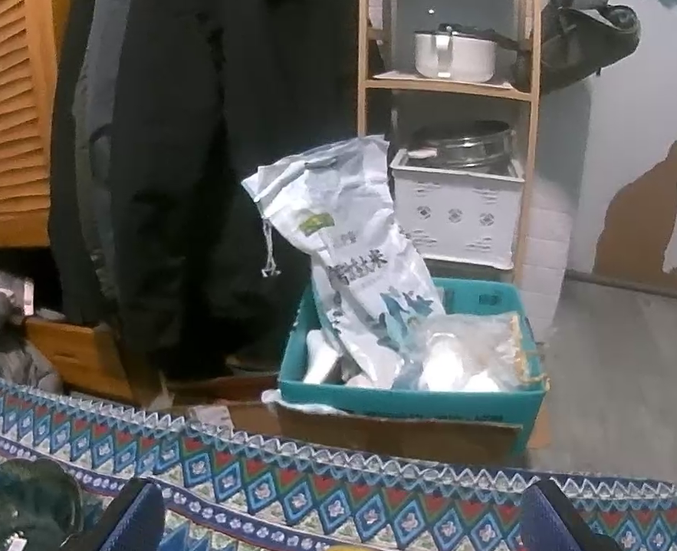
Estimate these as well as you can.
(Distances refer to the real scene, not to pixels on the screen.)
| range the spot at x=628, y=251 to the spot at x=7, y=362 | 1940 mm |
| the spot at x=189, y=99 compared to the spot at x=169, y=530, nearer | The spot at x=169, y=530 |
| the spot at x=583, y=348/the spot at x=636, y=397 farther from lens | The spot at x=583, y=348 |
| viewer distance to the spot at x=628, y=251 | 1484 mm |
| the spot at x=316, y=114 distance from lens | 743 mm |
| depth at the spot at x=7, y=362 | 918 mm |
